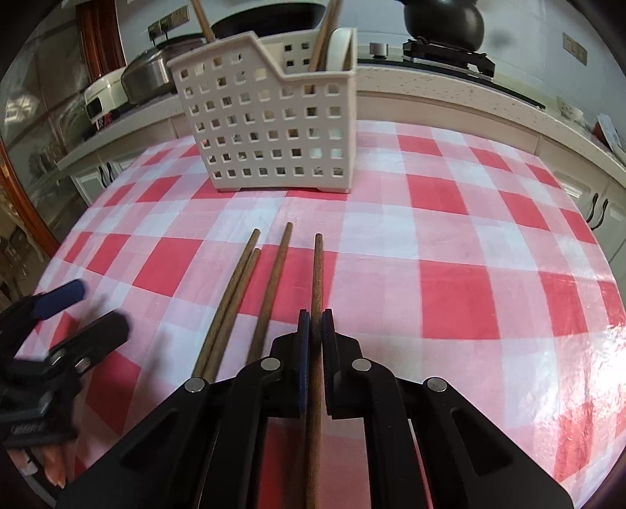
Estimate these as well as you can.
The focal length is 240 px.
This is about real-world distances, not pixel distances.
Can you measure the point at x=125, y=153 to the point at x=380, y=69? No need to be exact.

The distance is about 657 millimeters.

How far is the point at x=267, y=261 located from the point at x=495, y=331? No need to be exact.

My estimate is 162 millimeters.

What's the distance to the point at x=337, y=406 from the camera position? No need to be exact.

The depth is 65 millimeters.

Estimate the distance between the camera and the point at x=126, y=238. No need to be exact.

210 millimeters, roughly.

